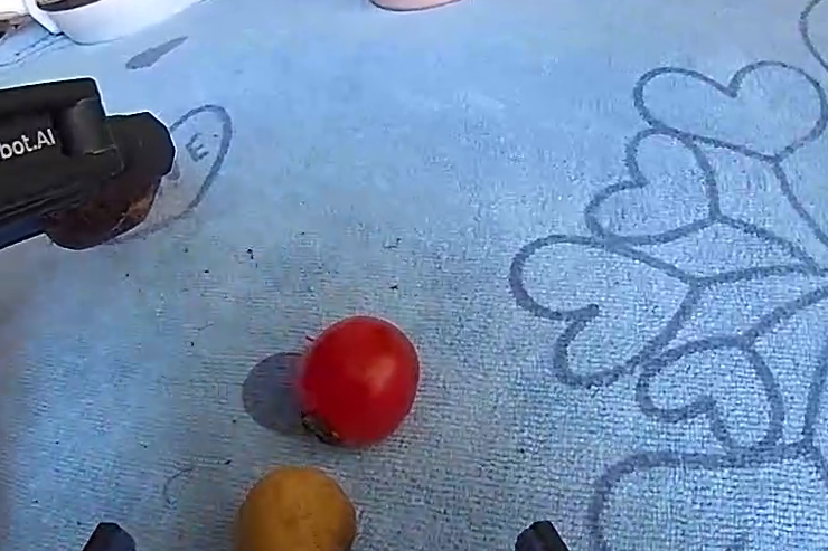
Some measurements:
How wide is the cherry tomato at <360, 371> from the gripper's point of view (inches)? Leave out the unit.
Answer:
1.1
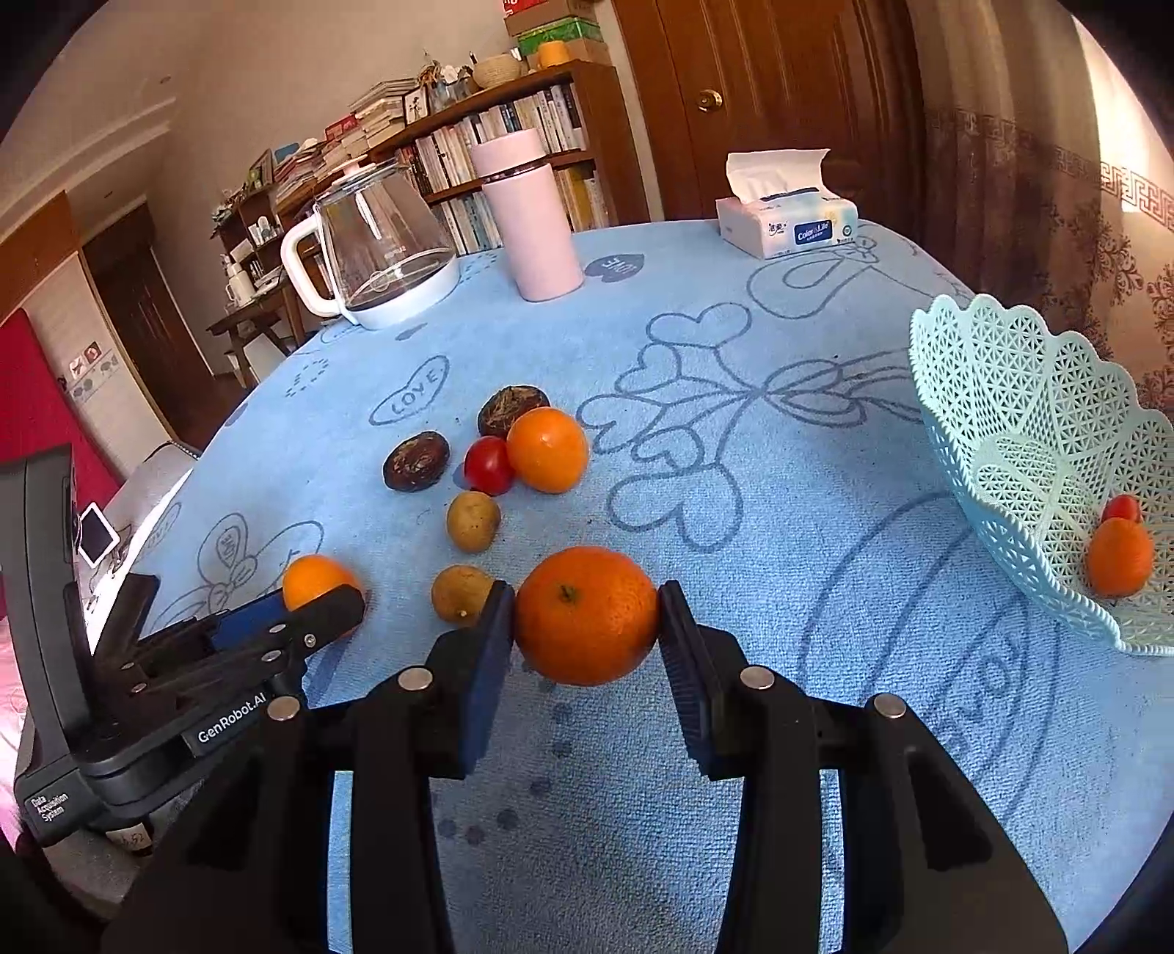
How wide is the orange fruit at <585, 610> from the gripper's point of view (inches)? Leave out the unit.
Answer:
1.4
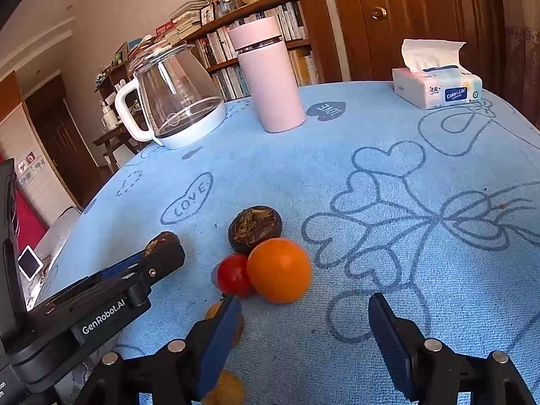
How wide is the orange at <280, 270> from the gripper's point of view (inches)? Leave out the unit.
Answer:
1.4
